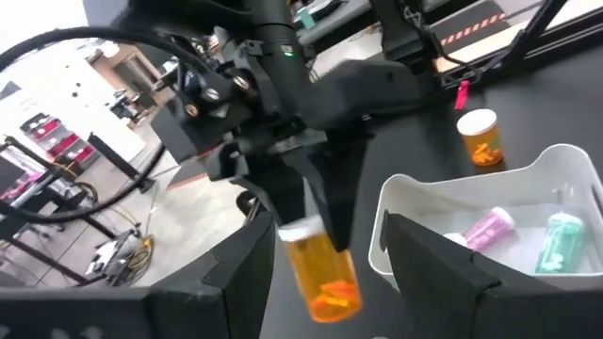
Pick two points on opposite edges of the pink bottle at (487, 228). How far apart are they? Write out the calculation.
Real size ≈ 2.6 cm
Opposite edges: (481, 219), (495, 240)
Size in pixels = sqrt((495 - 481)^2 + (240 - 219)^2) = 25 px
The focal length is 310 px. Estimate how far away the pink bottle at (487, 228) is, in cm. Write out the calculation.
Distance from the camera = focal length * real size / size in pixels = 310 * 2.6 / 25 = 32.2 cm
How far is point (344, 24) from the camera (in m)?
0.89
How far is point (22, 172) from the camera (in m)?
2.74
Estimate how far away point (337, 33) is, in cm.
90.6
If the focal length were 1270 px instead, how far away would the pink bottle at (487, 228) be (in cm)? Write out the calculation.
Distance from the camera = focal length * real size / size in pixels = 1270 * 2.6 / 25 = 132.1 cm
